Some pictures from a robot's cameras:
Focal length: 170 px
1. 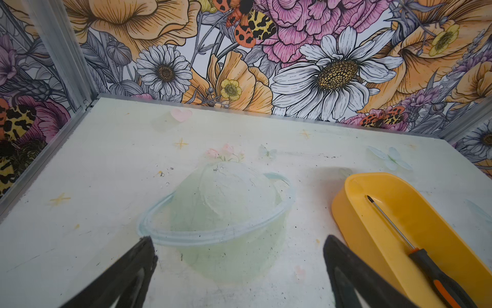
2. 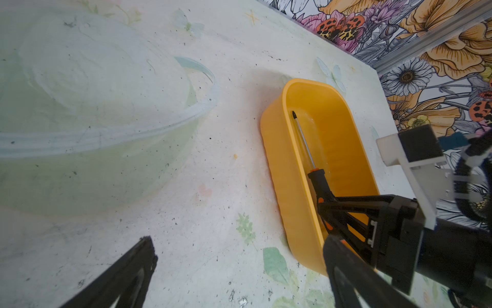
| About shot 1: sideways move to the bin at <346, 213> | 184 millimetres to the right |
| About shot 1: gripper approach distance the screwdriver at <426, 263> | 114 millimetres |
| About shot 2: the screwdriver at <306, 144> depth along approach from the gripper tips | 223 millimetres |
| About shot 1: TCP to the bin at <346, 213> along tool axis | 155 millimetres |
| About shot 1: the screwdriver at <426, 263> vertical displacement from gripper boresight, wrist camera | 204 millimetres down |
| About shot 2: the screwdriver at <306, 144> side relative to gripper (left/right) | Right |
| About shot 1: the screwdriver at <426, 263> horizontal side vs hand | Right |
